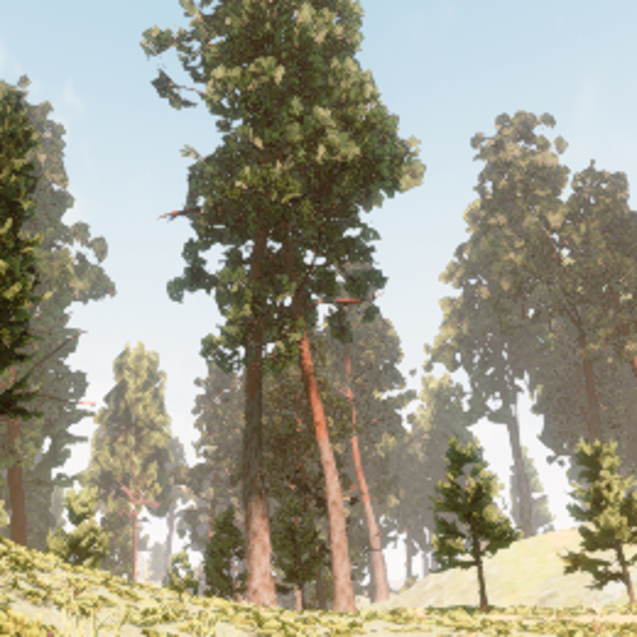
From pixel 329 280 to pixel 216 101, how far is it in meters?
11.8

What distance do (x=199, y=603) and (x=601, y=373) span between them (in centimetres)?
6846

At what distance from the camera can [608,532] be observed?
121 feet

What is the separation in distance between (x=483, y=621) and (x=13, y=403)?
52.4 ft

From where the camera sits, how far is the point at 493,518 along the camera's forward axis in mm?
27937

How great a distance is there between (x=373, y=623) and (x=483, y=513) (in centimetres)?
896

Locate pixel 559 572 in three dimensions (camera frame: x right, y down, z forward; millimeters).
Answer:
(16921, 18316, 57855)

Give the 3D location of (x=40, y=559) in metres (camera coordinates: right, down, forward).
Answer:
(-6.66, 5.76, 17.74)

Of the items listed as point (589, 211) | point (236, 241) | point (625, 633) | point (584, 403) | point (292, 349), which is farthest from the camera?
point (584, 403)

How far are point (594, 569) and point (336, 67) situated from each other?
27694 millimetres

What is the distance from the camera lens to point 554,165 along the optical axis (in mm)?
84076

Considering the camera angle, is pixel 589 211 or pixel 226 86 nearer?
pixel 226 86

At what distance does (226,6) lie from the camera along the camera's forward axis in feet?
148

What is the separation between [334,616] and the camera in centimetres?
2084

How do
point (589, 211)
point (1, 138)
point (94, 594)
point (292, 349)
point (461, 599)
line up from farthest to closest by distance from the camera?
1. point (589, 211)
2. point (461, 599)
3. point (292, 349)
4. point (1, 138)
5. point (94, 594)

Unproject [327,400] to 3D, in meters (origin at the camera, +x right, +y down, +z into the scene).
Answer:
(0.32, 6.13, 57.79)

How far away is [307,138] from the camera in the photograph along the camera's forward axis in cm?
4100

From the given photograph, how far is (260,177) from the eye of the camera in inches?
1339

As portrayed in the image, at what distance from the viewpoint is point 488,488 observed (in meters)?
28.8

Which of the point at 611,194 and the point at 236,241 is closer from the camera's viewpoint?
the point at 236,241

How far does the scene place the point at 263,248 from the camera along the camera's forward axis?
38.4 meters

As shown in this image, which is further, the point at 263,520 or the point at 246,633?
the point at 263,520

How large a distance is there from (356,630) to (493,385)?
6483 cm
